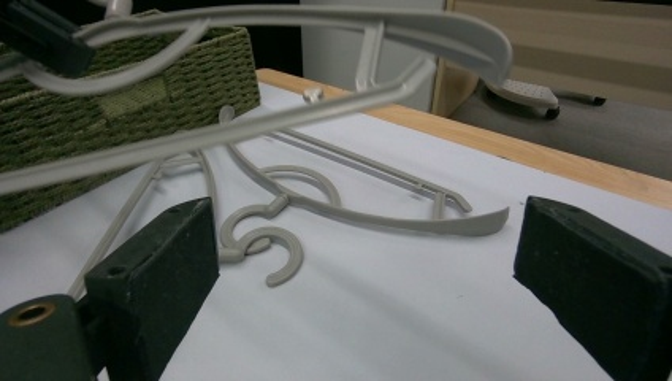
[request] Which is farther from the spot the photo was taken from, point x=222, y=108 or point x=322, y=173?
[reply] Point x=222, y=108 is the more distant one.
[request] From this vantage point, how far off is point x=354, y=359 in cm?
[reply] Approximately 24.6 cm.
[request] Report the depth value at point x=498, y=99. Measure in cm.
[reply] Estimated at 184.3 cm.
[request] Hey, which is nearer the camera, point x=159, y=178 or point x=287, y=67?
[reply] Point x=159, y=178 is closer to the camera.
[request] Please report the distance between the lens and point x=622, y=146. Measure in cm.
[reply] The camera is 146.5 cm from point x=622, y=146.
